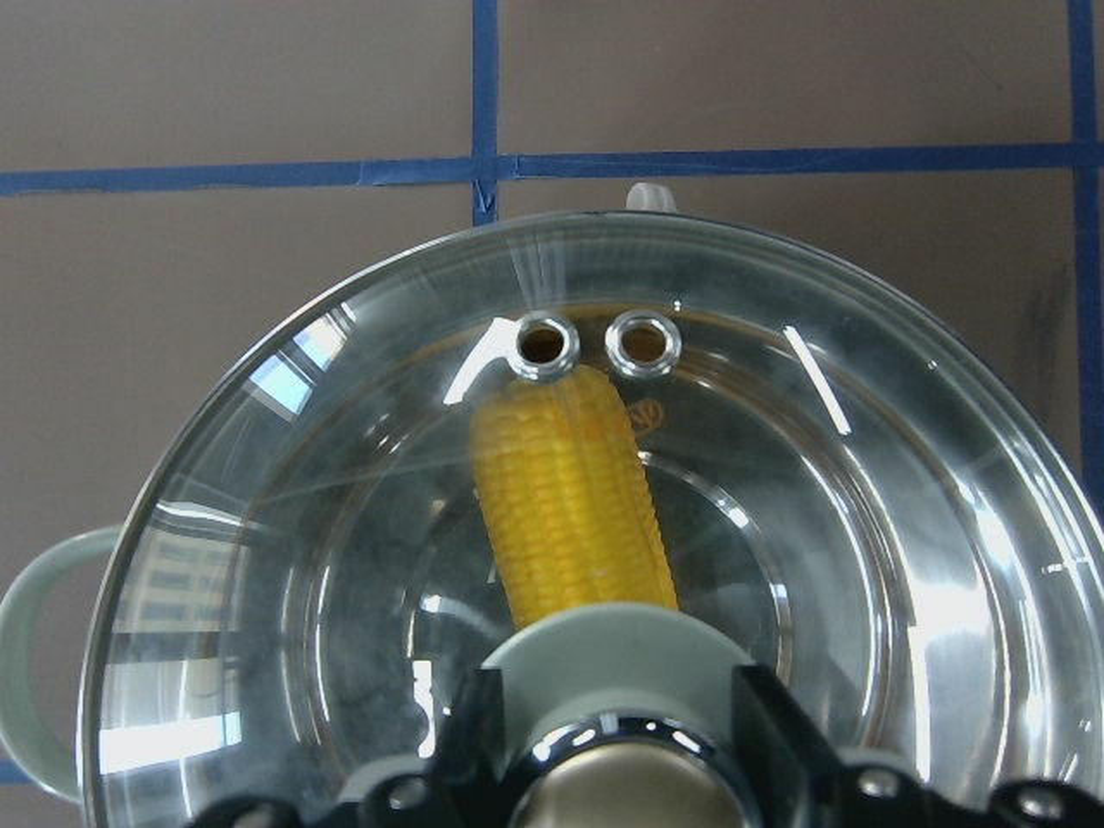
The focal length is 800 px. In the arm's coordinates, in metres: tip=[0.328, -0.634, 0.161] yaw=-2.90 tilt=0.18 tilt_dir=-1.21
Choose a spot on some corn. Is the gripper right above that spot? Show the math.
Corn: pixel (564, 499)
Where the gripper would land: (616, 708)
Error right in the picture ≈ -0.010 m
Error up in the picture ≈ 0.040 m
Picture right, in the arm's axes = (cos(yaw), sin(yaw)) = (cos(-2.90), sin(-2.90)) = (-0.971, -0.239)
Picture up, in the arm's axes = (-sin(yaw), cos(yaw)) = (0.239, -0.971)
Move = error right × picture right + error up × picture up = -0.010 × (-0.971, -0.239) + 0.040 × (0.239, -0.971) = (0.019, -0.036) m
New position = tip + move = (0.328, -0.634) + (0.019, -0.036) = (0.347, -0.670) m
Distance to move = √(0.019² + (-0.036)²) = 0.041 m
Lined up (within 0.02 m)? 0.041 ≥ 0.02, so no
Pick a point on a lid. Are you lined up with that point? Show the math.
Lid: pixel (868, 516)
Where the gripper would land: (616, 708)
Error right in the picture ≈ 0.078 m
Error up in the picture ≈ 0.033 m
Picture right, in the arm's axes = (cos(yaw), sin(yaw)) = (cos(-2.90), sin(-2.90)) = (-0.971, -0.239)
Picture up, in the arm's axes = (-sin(yaw), cos(yaw)) = (0.239, -0.971)
Move = error right × picture right + error up × picture up = 0.078 × (-0.971, -0.239) + 0.033 × (0.239, -0.971) = (-0.068, -0.051) m
New position = tip + move = (0.328, -0.634) + (-0.068, -0.051) = (0.260, -0.685) m
Distance to move = √((-0.068)² + (-0.051)²) = 0.085 m
Lined up (within 0.02 m)? 0.085 ≥ 0.02, so no
